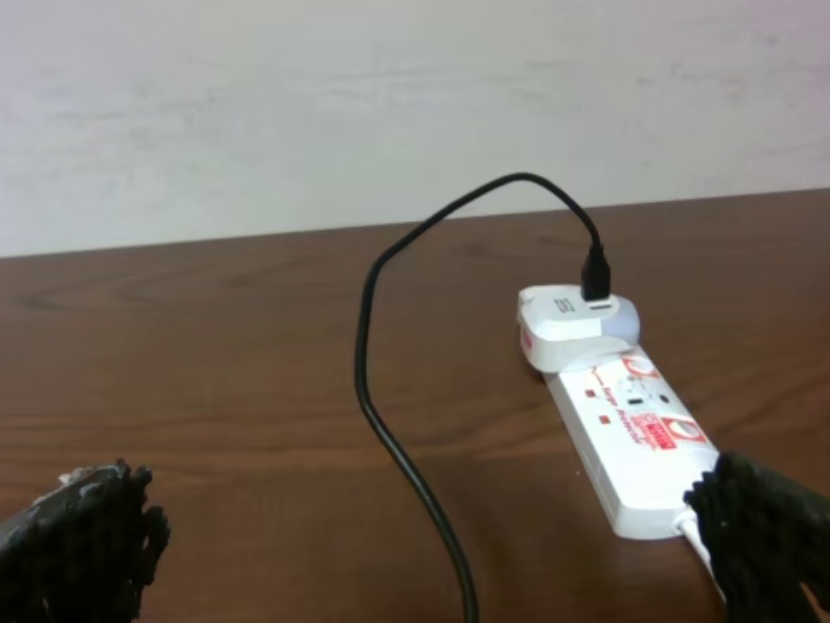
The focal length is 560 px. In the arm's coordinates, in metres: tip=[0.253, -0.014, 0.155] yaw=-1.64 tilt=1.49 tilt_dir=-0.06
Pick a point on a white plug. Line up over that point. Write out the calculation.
White plug: at (574, 321)
Spot straight below the gripper: below the picture
Gap right in the picture: about 0.090 m
Gap up in the picture: about 0.228 m
Picture right, in the arm's axes = (cos(yaw), sin(yaw)) = (cos(-1.64), sin(-1.64)) = (-0.069, -0.998)
Picture up, in the arm's axes = (-sin(yaw), cos(yaw)) = (0.998, -0.069)
Move = gap right * picture right + gap up * picture up = 0.090 * (-0.069, -0.998) + 0.228 * (0.998, -0.069) = (0.221, -0.106) m
Goal = tip + move = (0.253, -0.014) + (0.221, -0.106) = (0.474, -0.120) m
Length of the move = sqrt(0.221^2 + (-0.106)^2) = 0.245 m
Lined up before moving (within 0.02 m)? 0.245 >= 0.02, so no
